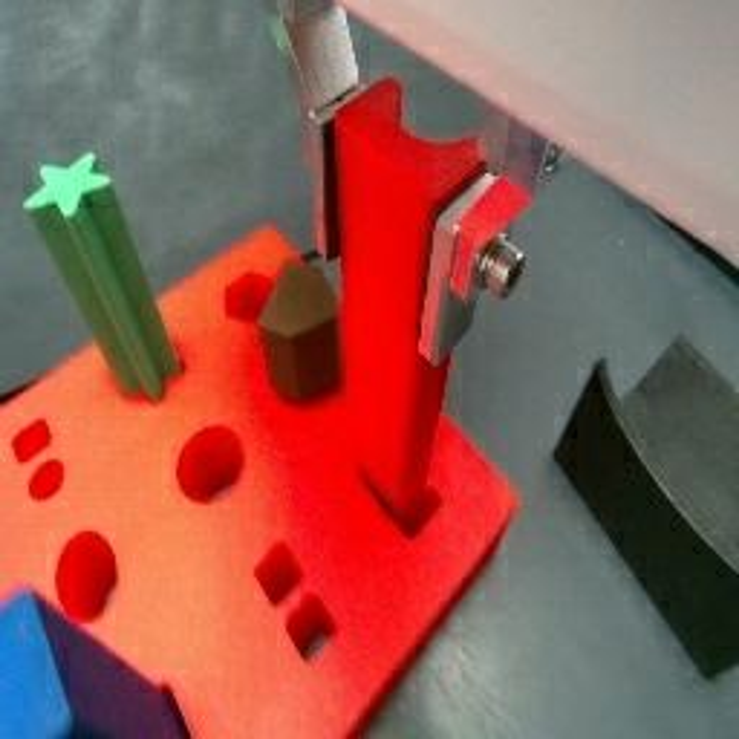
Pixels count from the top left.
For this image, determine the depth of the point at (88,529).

22.8 centimetres or so.

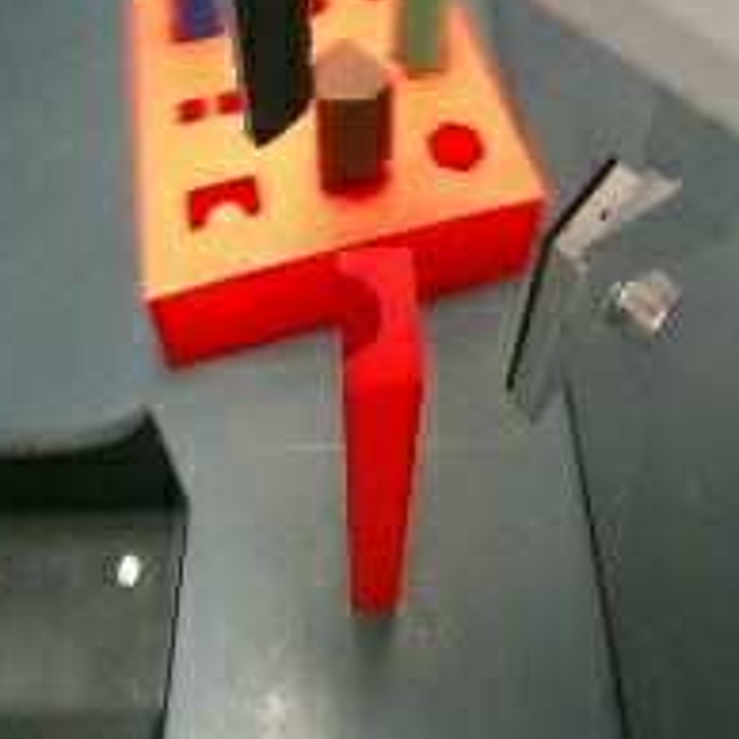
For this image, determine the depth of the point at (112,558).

29.2 centimetres or so.

